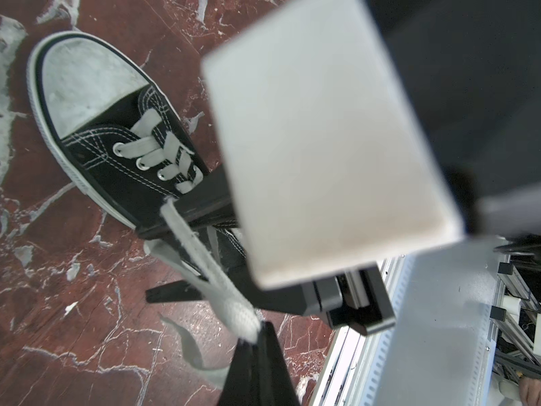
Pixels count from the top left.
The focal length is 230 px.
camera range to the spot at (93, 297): 17.5cm
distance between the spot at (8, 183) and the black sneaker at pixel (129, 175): 8.0cm
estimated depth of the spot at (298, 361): 29.2cm
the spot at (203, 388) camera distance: 22.4cm
